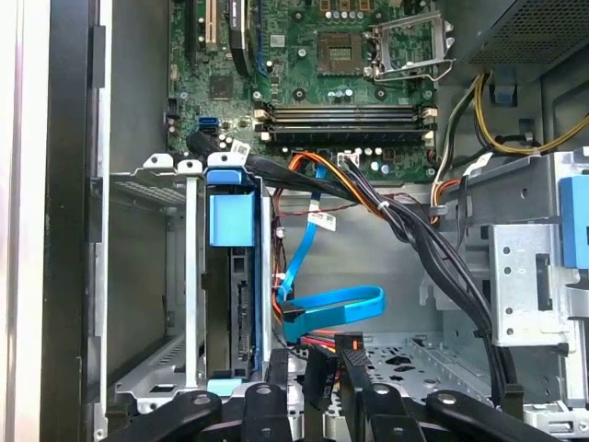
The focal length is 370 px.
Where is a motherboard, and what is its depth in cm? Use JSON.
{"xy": [272, 75], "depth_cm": 33.4}
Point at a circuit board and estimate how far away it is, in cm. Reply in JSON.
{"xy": [295, 34], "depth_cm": 33.6}
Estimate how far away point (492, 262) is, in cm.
18.4
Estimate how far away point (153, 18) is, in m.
0.29
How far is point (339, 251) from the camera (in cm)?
34.4
